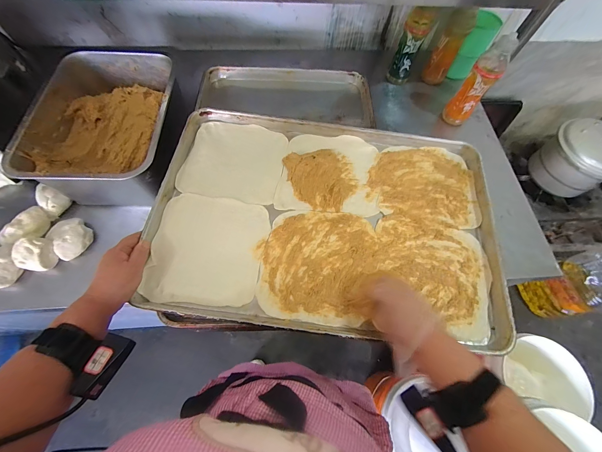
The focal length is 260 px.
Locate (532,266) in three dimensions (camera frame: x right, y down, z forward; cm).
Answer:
(54.8, 9.7, 61.6)

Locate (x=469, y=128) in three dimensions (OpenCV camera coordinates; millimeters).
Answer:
(488, -282, 752)

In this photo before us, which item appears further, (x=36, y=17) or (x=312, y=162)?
(x=36, y=17)

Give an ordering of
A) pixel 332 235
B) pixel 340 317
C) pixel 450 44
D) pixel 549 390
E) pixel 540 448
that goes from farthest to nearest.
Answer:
pixel 549 390, pixel 450 44, pixel 332 235, pixel 340 317, pixel 540 448

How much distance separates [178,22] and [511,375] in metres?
1.68

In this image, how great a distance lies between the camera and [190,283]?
429 millimetres

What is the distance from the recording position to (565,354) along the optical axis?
3.188 ft

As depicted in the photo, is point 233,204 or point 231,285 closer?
point 231,285

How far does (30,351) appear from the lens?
0.969 ft

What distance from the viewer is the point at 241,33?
0.88 meters

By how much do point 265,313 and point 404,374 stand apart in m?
0.21

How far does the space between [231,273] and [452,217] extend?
0.42 metres

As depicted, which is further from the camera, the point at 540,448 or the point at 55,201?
the point at 55,201

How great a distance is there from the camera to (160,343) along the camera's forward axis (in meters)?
1.19

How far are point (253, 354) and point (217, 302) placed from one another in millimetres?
943

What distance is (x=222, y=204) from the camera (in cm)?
48.6

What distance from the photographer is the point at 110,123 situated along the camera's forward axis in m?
0.64

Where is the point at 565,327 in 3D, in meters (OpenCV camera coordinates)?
(1.396, 0.537, 1.373)

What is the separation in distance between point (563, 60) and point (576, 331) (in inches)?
51.78

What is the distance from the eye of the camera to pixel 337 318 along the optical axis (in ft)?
1.36

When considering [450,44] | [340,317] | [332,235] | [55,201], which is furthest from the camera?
[450,44]

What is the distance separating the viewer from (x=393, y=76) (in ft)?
2.64

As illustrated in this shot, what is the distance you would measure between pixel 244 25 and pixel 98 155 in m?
0.62
